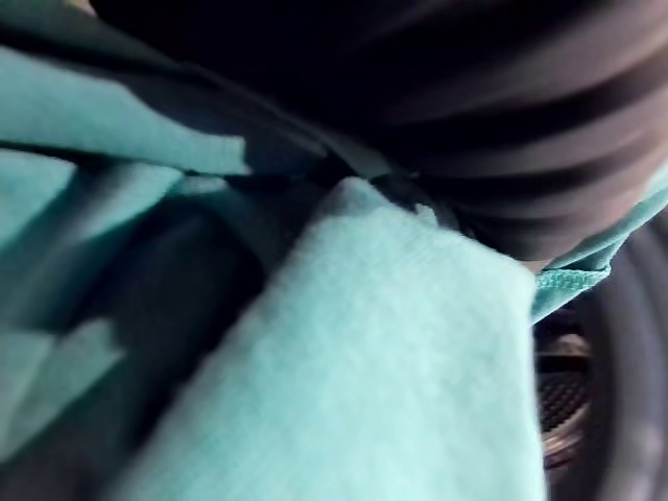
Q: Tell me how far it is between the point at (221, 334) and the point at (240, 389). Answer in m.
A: 0.011 m
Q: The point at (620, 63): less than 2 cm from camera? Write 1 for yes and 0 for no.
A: 0
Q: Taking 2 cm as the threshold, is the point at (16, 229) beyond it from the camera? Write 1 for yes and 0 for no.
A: 1
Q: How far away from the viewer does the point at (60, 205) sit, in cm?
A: 4.7 cm
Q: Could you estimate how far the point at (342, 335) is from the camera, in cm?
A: 4.9 cm
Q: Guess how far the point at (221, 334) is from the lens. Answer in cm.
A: 5.1 cm
